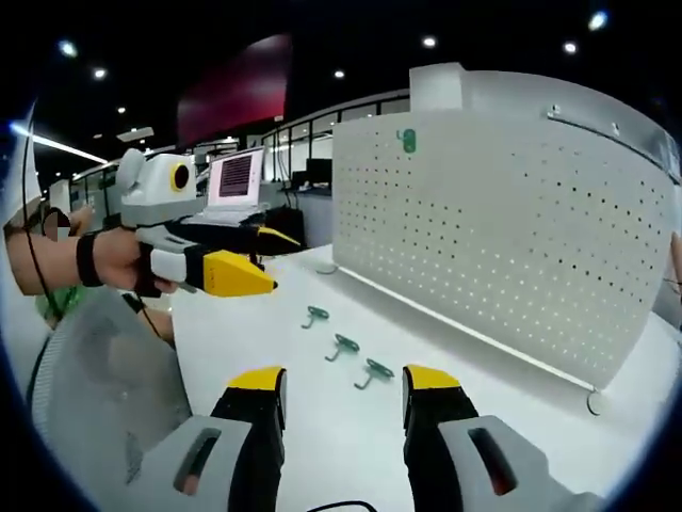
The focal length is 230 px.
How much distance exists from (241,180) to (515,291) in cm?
88.7

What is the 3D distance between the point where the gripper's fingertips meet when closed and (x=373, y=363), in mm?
176

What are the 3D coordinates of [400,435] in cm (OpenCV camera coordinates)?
(6.2, 19.1, 19.2)

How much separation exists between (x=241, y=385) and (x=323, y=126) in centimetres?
537.1

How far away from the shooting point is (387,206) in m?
0.424

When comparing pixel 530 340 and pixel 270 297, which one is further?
pixel 270 297

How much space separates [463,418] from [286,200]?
3034 millimetres

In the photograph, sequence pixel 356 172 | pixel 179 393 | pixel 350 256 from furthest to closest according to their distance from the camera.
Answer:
pixel 350 256
pixel 356 172
pixel 179 393

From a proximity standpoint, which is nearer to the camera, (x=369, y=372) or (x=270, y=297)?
(x=369, y=372)

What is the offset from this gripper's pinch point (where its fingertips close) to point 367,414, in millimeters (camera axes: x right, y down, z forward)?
(15, 122, 95)

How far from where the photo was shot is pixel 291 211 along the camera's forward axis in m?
2.543

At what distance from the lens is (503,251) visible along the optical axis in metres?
0.276

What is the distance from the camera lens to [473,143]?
0.860ft

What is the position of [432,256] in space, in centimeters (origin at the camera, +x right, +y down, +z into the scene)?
(15.5, -1.3, 37.8)

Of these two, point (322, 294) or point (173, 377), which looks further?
point (322, 294)

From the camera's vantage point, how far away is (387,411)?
225 mm

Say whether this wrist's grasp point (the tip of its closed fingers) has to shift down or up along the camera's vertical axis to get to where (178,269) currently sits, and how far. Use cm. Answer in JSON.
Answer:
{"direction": "up", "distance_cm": 5.2}

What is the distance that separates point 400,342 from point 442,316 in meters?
0.113

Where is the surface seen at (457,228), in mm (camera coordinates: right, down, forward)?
(182, -56, 328)

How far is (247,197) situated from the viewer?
752mm

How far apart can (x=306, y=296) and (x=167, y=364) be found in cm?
30.9

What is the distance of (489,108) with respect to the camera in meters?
1.724

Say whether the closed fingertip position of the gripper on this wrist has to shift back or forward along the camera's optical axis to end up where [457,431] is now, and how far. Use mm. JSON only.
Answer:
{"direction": "back", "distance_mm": 80}

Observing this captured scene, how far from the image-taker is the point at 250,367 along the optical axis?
0.923ft

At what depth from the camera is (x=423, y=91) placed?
2.029 metres

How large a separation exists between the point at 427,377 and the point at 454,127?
35.0 centimetres

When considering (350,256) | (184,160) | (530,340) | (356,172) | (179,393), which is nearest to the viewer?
(184,160)
